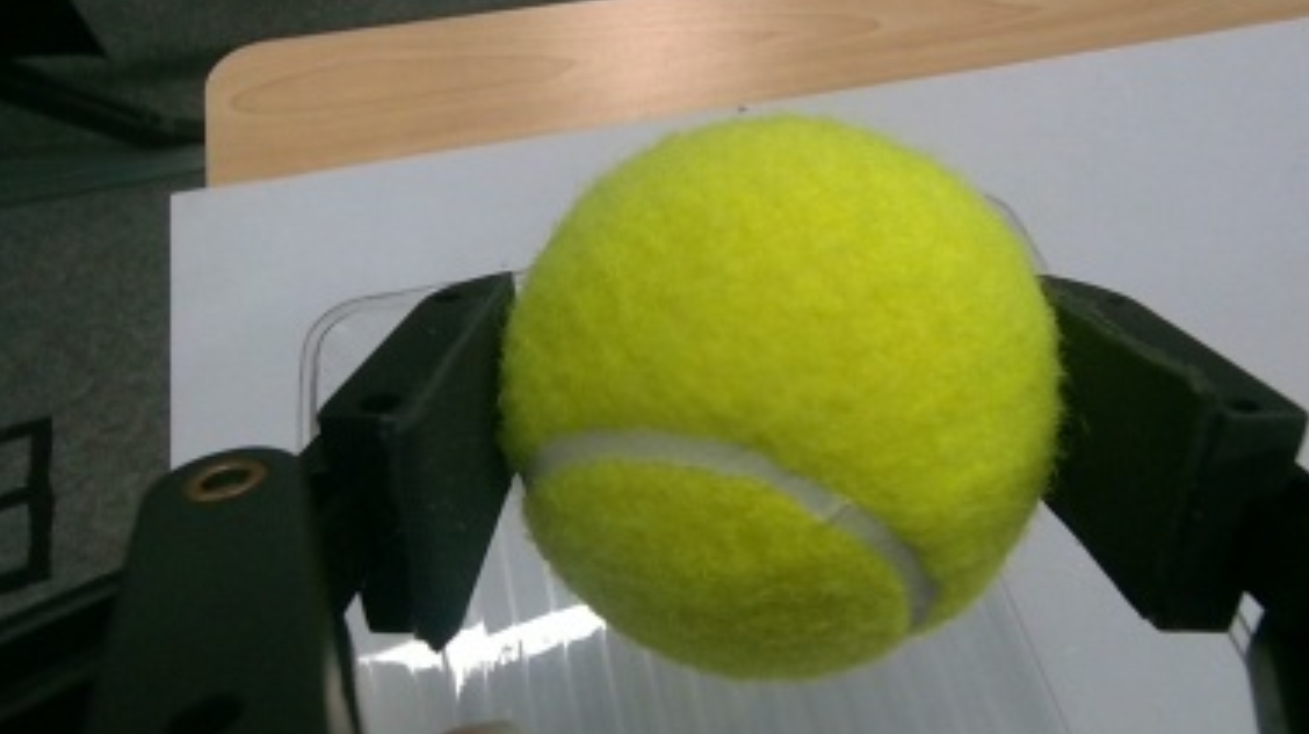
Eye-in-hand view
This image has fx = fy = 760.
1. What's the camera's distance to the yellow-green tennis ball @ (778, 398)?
~5.9 cm
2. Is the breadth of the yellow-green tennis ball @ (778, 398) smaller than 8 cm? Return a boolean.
true
